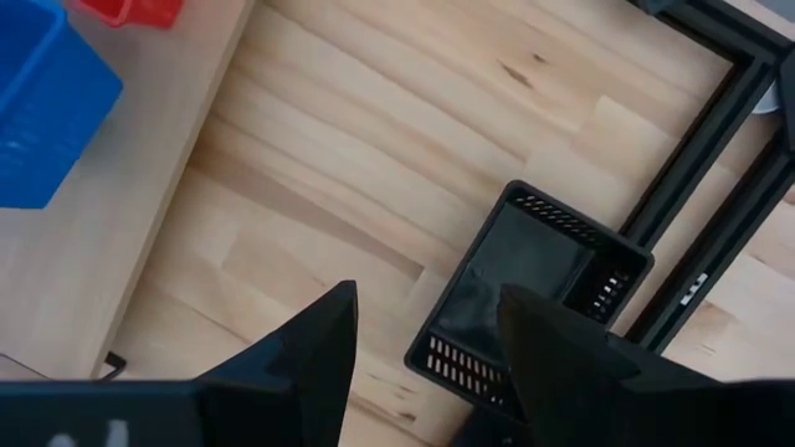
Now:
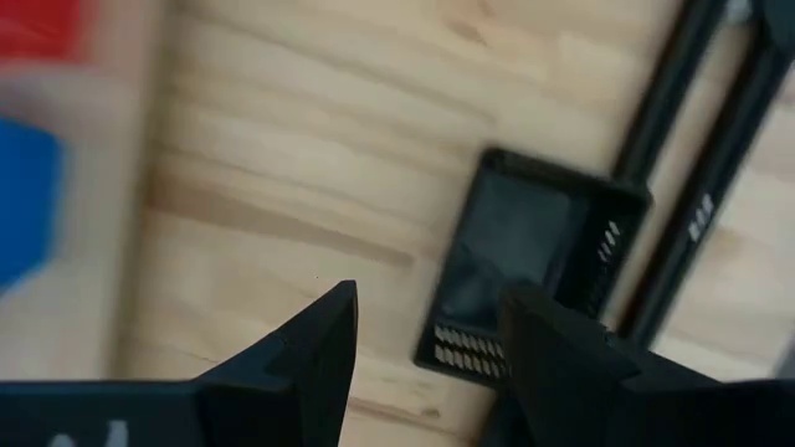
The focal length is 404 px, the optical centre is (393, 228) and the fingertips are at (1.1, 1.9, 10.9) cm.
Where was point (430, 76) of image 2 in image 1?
[475, 107]
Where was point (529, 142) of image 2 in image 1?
[552, 185]
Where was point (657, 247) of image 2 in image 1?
[649, 306]
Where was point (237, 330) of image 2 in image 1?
[246, 298]
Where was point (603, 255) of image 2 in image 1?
[599, 303]
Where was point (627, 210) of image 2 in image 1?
[628, 267]
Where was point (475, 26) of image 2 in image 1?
[525, 74]
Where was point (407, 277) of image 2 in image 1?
[412, 285]
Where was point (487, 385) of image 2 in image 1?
[468, 399]
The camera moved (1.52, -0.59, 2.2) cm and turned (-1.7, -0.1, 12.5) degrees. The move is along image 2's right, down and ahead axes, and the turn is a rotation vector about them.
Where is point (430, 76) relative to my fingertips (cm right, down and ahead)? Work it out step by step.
In image 1: (475, 107)
Lens distortion: small
With the camera's turn undone = (475, 107) rotated by (1.7, 0.1, -12.5) degrees = (447, 79)
Parallax in x = 447 - 430 = 17 px
Pixels from centre = 447 - 393 = 54 px
Depth = (focal length * move right - pixels from centre * move ahead) / parallax = (404 * 1.52 - 54 * 2.2) / 17 = (614.08 - 118.8) / 17 = 495.28 / 17 = 29.1 cm
Right of the camera = (x - centre x) * depth / focal length = (430 - 393) * 29.1 / 404 = 2.7 cm
Down from the camera = (y - centre y) * depth / focal length = (76 - 228) * 29.1 / 404 = -10.9 cm
Offset = (right, down, depth) - fingertips = (2.7, -10.9, 29.1) - (1.1, 1.9, 10.9) = (1.6, -12.8, 18.2) cm
Is that point where the fingertips would close? no
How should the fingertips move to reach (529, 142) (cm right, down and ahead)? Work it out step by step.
In image 1: (552, 185)
Lens distortion: small
With the camera's turn undone = (552, 185) rotated by (1.7, 0.1, -12.5) degrees = (539, 139)
Parallax in x = 539 - 529 = 10 px
Pixels from centre = 539 - 393 = 146 px
Depth = (focal length * move right - pixels from centre * move ahead) / parallax = (404 * 1.52 - 146 * 2.2) / 10 = (614.08 - 321.2) / 10 = 292.88 / 10 = 29.3 cm
Right of the camera = (x - centre x) * depth / focal length = (529 - 393) * 29.3 / 404 = 9.9 cm
Down from the camera = (y - centre y) * depth / focal length = (142 - 228) * 29.3 / 404 = -6.2 cm
Offset = (right, down, depth) - fingertips = (9.9, -6.2, 29.3) - (1.1, 1.9, 10.9) = (8.8, -8.1, 18.4) cm
Is that point where the fingertips would close? no
